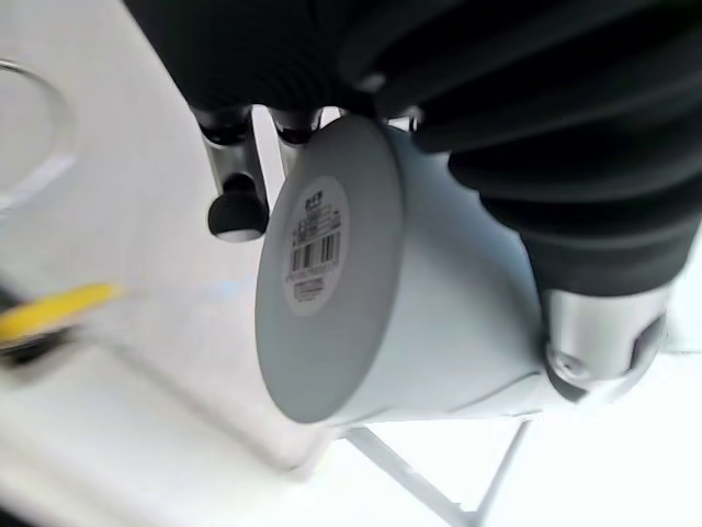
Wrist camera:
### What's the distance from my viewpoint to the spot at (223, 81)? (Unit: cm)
Maybe 7.3 centimeters.

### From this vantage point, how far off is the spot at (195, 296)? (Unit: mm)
Its depth is about 825 millimeters.

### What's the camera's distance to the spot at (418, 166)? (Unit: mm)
It's roughly 75 millimeters from the lens.

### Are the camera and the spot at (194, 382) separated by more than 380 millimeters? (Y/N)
Y

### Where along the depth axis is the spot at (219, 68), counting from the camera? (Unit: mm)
I'd estimate 69 millimeters.

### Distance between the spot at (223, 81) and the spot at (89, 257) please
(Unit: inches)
Roughly 33.6 inches.

